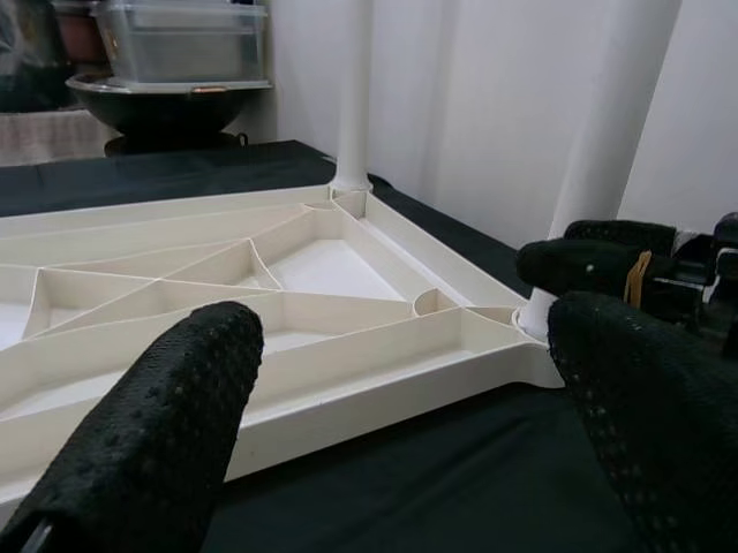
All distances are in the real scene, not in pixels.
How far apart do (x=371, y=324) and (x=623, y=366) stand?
263mm

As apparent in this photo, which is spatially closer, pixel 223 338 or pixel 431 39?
pixel 223 338

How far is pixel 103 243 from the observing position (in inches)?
16.57

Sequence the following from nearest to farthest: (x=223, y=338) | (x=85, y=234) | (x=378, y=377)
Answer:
(x=223, y=338), (x=378, y=377), (x=85, y=234)

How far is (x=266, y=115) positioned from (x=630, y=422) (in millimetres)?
969

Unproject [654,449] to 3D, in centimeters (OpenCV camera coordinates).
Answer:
(4.1, 2.6, 6.9)

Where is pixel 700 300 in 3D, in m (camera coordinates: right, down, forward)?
(0.119, 0.009, 0.171)

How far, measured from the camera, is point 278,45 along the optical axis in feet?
2.768

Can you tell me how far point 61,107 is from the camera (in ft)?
3.345

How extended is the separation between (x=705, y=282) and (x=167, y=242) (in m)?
0.417

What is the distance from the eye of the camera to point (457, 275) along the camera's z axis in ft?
1.301

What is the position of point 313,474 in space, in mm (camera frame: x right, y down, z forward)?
(-31, 101, 239)

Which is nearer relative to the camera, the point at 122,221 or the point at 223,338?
the point at 223,338

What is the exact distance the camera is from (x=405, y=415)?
0.868 feet

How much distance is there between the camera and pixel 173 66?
32.09 inches

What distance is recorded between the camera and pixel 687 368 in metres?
0.067

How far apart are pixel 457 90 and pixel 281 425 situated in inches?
16.79

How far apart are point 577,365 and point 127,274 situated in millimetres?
377

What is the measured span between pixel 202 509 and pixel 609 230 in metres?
0.217

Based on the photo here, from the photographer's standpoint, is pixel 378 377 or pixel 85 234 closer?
pixel 378 377

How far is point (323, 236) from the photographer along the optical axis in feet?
1.606

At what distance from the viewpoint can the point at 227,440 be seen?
0.081 meters

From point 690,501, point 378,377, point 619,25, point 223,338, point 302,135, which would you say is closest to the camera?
point 690,501
